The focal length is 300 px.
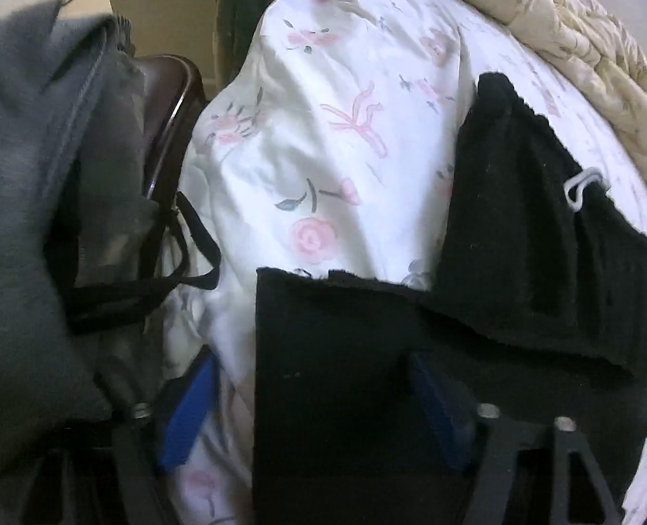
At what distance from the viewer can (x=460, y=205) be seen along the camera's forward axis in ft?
0.47

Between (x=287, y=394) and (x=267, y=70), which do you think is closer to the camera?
(x=287, y=394)

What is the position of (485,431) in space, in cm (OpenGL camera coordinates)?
(4.3, -4.3, -5.9)

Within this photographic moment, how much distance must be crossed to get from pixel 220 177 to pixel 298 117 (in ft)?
0.16

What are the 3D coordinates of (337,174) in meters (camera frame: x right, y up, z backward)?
(0.007, 0.040, -0.130)

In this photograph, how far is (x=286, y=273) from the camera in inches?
4.52

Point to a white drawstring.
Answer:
(578, 188)

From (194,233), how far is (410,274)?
98mm

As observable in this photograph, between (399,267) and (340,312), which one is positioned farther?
(399,267)

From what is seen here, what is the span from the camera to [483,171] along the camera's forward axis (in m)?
0.15

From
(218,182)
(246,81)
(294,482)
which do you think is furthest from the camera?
(246,81)

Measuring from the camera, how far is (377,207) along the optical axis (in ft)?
0.44

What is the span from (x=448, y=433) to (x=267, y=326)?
72 mm

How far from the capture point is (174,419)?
64 mm

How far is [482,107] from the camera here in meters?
0.17

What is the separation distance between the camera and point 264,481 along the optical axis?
0.285ft

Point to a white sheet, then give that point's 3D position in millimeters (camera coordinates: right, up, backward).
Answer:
(335, 156), at (6, 49, -132)

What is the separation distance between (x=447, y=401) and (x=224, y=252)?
0.09 m

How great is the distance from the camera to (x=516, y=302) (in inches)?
5.09
